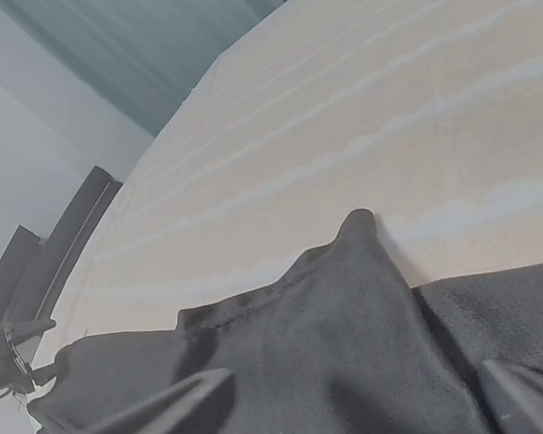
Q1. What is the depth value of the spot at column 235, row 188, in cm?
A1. Close to 31 centimeters.

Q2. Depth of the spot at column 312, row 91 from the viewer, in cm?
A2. Approximately 31 centimeters.

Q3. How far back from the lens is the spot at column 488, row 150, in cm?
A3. Around 12 centimeters.

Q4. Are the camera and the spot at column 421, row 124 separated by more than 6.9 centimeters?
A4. Yes

